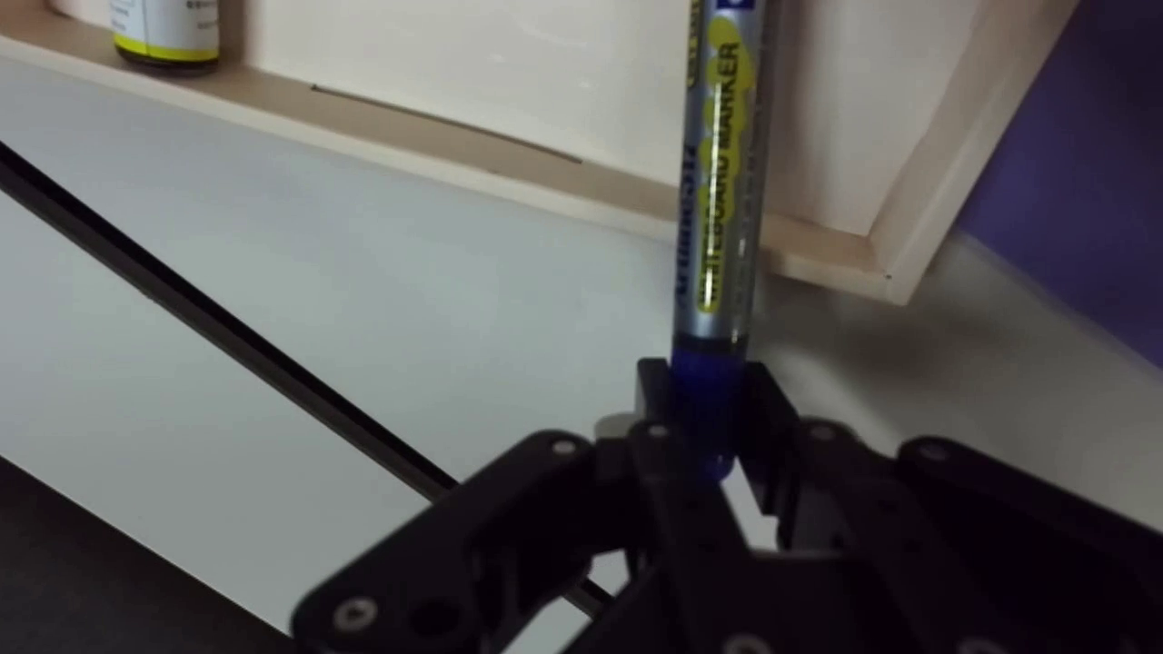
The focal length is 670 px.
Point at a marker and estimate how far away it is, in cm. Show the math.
Location: (700, 369)
Endpoints: (678, 235), (757, 240)
Size in pixels = √((757 − 678)² + (240 − 235)²) = 79 px
Actual size ≈ 1.7 cm
Depth = focal length × actual size ÷ size in pixels = 670 × 1.7 ÷ 79 = 14.4 cm
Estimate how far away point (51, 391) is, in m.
0.29
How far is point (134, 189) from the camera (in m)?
0.22
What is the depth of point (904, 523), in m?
0.10
